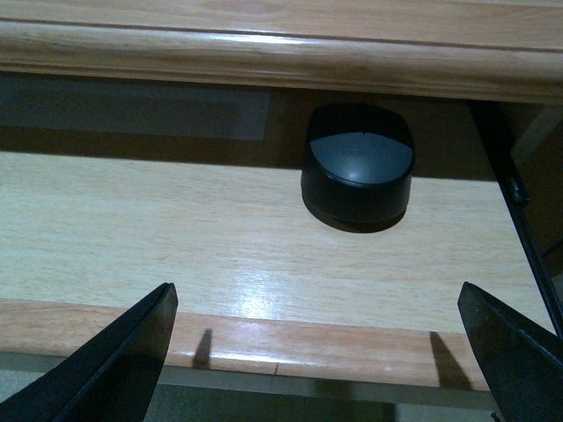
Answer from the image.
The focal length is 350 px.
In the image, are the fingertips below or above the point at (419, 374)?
above

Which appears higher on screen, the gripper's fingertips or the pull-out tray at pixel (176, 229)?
the pull-out tray at pixel (176, 229)

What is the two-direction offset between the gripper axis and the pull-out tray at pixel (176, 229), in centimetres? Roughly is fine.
6 centimetres left; 3 centimetres down

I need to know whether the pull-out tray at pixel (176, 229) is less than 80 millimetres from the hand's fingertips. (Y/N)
N

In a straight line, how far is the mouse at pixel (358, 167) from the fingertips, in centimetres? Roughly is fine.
about 9 centimetres

